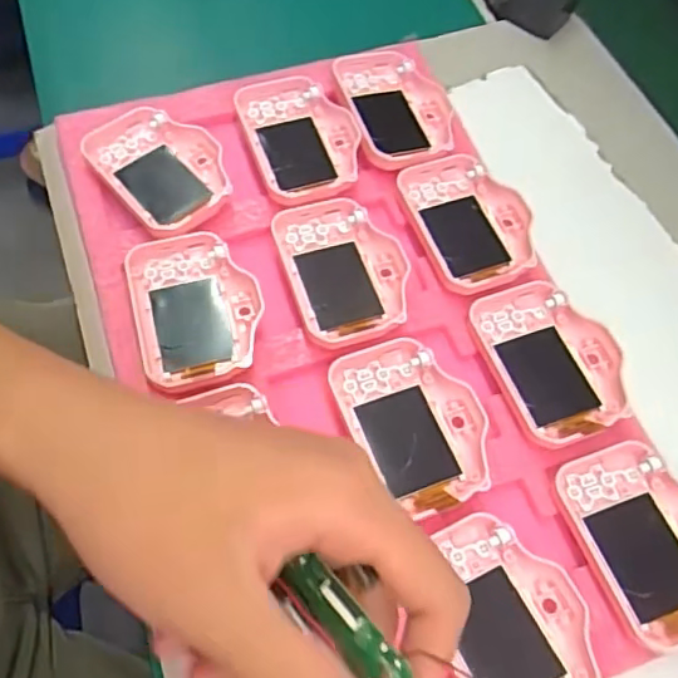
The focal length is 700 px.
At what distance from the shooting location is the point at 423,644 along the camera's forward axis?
0.21 metres

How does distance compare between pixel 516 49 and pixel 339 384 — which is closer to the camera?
pixel 339 384

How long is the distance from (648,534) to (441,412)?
10.6 cm

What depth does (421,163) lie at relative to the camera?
398mm

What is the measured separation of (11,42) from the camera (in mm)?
1325

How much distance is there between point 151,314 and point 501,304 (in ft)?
0.59

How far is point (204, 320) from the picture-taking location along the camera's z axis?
13.93 inches

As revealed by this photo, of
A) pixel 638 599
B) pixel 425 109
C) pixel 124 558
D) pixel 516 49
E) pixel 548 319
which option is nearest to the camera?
pixel 124 558

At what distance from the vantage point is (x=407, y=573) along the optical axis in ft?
0.68

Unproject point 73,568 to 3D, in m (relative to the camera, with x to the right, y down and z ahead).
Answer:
(-0.197, 0.170, 0.516)

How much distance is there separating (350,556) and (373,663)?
3.4cm

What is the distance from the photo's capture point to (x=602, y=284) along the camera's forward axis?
42.5 cm

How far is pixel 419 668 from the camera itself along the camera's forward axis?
0.676 feet

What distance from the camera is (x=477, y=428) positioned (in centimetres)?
32.7

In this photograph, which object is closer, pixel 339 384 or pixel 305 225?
pixel 339 384

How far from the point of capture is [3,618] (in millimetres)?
410

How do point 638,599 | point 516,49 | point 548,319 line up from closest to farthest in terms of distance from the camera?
1. point 638,599
2. point 548,319
3. point 516,49

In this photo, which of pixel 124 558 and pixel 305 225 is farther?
pixel 305 225

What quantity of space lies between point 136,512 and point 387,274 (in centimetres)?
20.9

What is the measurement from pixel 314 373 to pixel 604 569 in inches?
6.26

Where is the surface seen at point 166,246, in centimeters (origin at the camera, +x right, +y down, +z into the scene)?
(-9.0, -4.8, 36.3)

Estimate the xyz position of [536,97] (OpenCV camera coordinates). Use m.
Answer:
(0.130, -0.159, 0.458)

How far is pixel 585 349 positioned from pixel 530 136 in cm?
16.9
